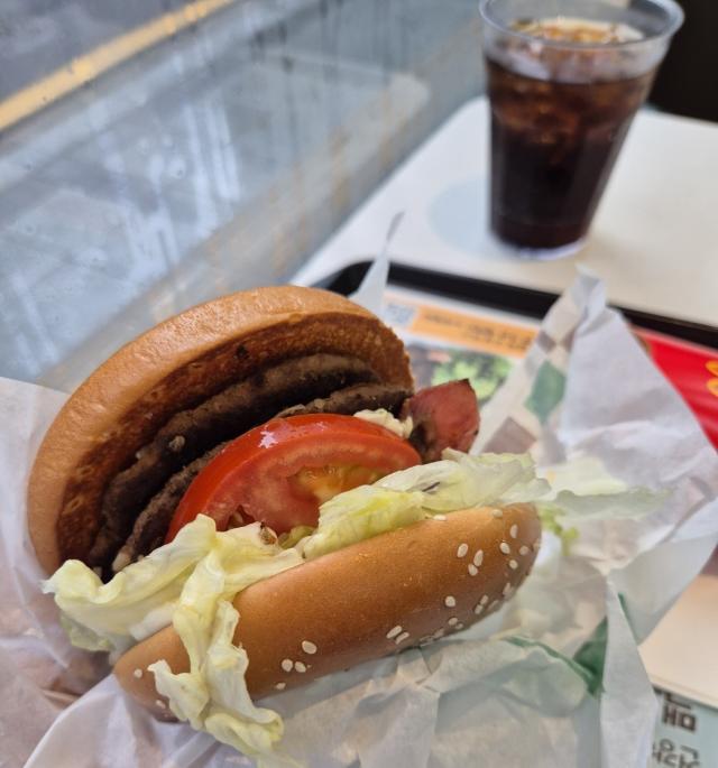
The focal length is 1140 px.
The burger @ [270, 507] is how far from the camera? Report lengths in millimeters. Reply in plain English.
244 mm, roughly.
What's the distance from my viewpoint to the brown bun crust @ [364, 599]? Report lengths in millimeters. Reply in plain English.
The depth is 234 mm.
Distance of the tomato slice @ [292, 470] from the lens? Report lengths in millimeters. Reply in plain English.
Approximately 240 mm.
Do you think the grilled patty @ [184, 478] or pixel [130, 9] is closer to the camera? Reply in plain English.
The nearer one is the grilled patty @ [184, 478].
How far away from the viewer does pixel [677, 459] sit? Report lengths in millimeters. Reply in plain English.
298 mm from the camera.
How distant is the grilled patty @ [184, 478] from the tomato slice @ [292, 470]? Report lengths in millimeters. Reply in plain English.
It comes to 25 mm.
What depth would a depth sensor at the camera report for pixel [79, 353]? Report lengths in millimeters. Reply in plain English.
The camera is 307 mm from pixel [79, 353].
